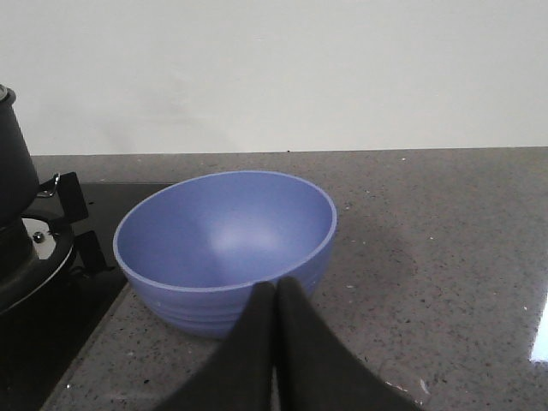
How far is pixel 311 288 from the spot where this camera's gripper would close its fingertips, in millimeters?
148

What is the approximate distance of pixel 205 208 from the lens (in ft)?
1.153

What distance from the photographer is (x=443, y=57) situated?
1.612 ft

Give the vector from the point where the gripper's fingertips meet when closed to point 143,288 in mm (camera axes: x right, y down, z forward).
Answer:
(-76, 20, 121)

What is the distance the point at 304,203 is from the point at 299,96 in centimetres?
25.1

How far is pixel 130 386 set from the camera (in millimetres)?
262

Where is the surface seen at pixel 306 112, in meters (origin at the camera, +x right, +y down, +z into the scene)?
(0.038, -0.110, 0.547)

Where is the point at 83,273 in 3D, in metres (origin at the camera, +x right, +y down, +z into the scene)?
(-0.166, 0.066, 0.362)

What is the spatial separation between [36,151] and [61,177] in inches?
11.81

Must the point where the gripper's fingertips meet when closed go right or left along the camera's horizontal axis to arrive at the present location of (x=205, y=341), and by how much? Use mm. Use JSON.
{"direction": "left", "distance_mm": 50}

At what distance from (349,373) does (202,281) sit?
267mm

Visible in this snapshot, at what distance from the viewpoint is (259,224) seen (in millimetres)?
346

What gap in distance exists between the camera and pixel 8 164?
0.319m

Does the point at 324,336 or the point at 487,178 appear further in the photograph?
the point at 487,178

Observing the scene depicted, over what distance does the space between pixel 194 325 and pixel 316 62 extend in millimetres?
374

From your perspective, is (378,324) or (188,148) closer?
(378,324)

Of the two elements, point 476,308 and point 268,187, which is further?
point 268,187

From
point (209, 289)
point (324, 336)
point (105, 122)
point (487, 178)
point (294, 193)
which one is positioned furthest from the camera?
point (105, 122)

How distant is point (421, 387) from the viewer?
24.6 centimetres

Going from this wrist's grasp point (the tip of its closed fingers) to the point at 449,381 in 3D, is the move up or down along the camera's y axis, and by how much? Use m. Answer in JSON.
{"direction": "down", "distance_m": 0.077}

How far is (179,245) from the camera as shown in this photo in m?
0.336

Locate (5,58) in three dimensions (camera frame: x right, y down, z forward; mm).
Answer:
(-366, -186, 569)

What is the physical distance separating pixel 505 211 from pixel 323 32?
0.281 meters

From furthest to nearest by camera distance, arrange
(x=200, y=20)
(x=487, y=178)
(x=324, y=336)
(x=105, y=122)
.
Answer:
1. (x=105, y=122)
2. (x=200, y=20)
3. (x=487, y=178)
4. (x=324, y=336)

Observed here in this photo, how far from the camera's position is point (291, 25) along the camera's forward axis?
0.499 metres

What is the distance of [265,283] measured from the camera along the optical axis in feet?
0.355
